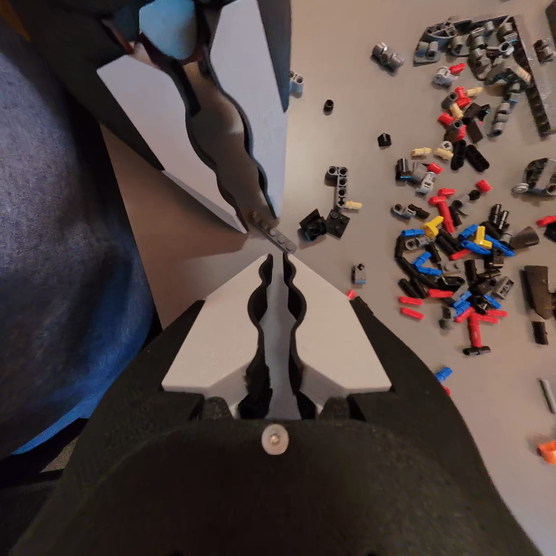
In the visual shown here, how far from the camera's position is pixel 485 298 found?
16.4 cm

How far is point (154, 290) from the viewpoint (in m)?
0.166

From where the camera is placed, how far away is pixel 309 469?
0.045 m

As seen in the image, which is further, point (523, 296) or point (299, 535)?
point (523, 296)

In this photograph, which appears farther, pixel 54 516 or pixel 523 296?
pixel 523 296

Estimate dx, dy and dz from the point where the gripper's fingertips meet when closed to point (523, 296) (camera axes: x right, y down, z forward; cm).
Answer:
(18.1, 2.9, 2.0)

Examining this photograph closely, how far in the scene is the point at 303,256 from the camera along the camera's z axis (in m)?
0.172

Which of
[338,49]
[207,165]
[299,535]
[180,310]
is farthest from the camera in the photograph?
[338,49]

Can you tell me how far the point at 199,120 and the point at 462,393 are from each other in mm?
278

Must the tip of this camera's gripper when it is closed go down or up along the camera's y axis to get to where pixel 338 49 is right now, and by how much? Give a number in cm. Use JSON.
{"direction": "up", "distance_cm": 16.9}

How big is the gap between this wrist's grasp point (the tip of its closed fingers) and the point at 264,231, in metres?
0.028

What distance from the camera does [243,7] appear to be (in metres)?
0.089

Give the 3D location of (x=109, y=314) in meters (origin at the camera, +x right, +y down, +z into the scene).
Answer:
(-0.133, 0.029, 0.184)

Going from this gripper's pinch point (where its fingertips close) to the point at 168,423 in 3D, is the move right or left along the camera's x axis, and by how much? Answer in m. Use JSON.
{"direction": "left", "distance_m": 0.026}

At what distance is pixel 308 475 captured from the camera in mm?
44

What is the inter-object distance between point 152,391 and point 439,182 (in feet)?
0.730

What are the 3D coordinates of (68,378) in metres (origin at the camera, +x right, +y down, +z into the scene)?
(-0.146, 0.070, 0.163)

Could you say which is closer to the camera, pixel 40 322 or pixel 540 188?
pixel 40 322

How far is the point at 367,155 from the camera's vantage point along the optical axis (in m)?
0.181

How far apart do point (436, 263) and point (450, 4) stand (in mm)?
221

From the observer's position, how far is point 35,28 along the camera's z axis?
7.9 cm

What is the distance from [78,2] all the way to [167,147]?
0.047 metres

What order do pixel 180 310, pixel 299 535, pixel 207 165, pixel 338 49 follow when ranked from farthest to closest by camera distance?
1. pixel 338 49
2. pixel 180 310
3. pixel 207 165
4. pixel 299 535

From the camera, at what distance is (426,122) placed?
0.184 meters

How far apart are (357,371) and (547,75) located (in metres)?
0.302

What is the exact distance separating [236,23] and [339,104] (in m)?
0.119

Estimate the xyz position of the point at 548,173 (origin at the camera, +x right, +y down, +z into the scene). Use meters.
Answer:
(0.195, -0.076, 0.168)
